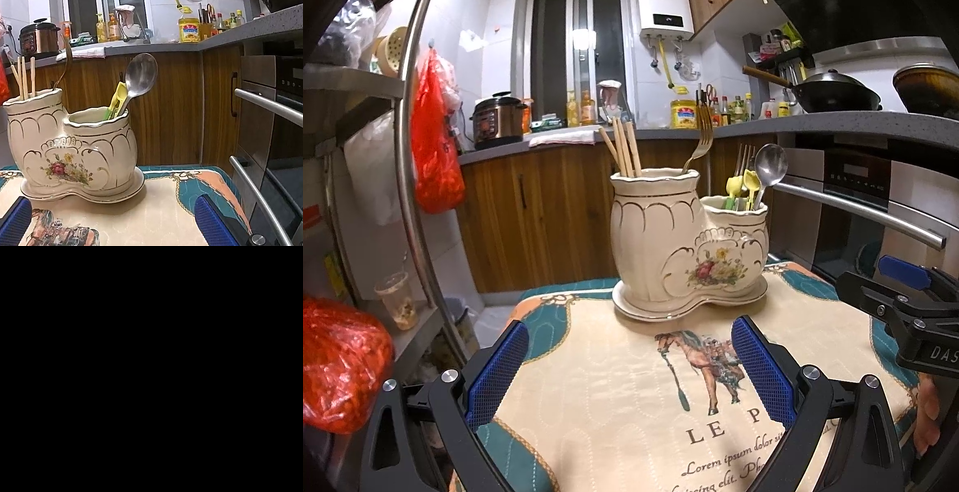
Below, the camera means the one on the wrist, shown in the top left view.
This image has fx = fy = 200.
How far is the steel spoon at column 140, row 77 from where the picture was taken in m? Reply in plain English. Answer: About 0.225 m.
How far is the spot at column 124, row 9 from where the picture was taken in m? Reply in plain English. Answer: About 1.224 m.
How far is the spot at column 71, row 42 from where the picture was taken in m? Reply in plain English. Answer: About 1.526 m.
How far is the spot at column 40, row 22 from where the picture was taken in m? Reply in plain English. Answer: About 1.117 m.
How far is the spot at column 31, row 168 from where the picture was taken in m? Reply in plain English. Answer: About 0.214 m.
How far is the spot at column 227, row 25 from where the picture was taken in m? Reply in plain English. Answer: About 1.187 m.
